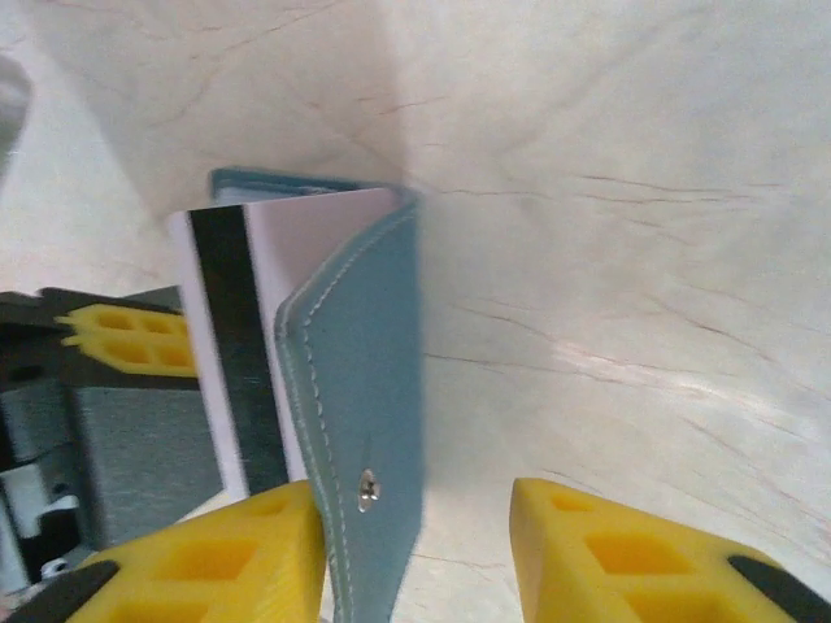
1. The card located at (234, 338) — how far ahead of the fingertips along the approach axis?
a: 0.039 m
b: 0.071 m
a
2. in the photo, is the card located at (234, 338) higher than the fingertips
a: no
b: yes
b
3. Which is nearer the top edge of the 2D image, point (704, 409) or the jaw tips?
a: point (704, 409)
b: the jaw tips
a
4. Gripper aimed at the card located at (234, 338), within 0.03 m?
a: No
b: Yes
a
